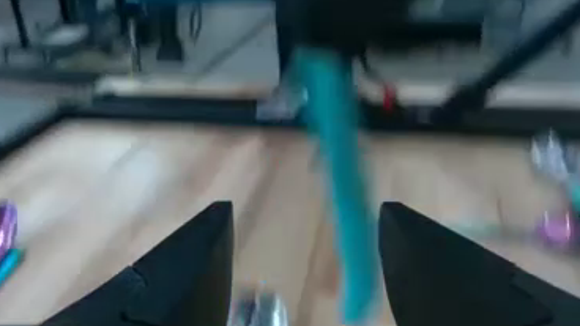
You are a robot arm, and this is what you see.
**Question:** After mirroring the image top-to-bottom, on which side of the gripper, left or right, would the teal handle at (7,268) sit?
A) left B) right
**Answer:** A

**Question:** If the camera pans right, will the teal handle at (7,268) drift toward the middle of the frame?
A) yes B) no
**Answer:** B

